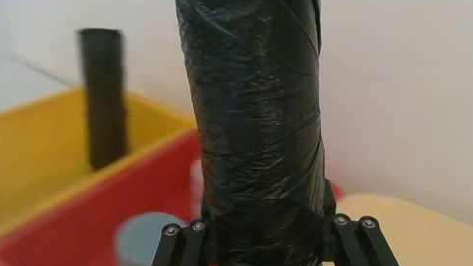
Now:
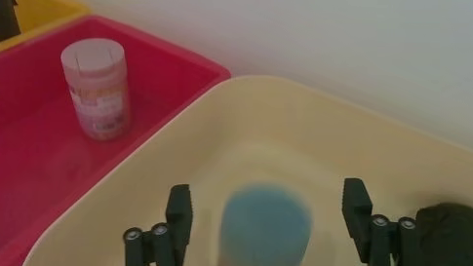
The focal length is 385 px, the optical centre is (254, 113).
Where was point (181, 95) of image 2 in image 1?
hidden
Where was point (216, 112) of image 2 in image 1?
hidden
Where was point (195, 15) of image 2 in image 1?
hidden
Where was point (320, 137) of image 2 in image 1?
[427, 253]
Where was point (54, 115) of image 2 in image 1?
hidden
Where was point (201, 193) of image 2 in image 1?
out of view
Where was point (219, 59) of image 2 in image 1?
hidden
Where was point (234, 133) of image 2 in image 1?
hidden
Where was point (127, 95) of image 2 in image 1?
hidden
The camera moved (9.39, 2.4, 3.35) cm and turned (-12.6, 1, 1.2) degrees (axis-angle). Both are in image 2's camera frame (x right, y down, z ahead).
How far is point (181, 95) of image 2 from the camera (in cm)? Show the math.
Match in image 1: hidden, so can't triangulate
Depth by eye: about 36.4 cm
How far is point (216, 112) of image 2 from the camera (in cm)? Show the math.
Match in image 1: hidden, so can't triangulate
Depth by eye: about 31.3 cm
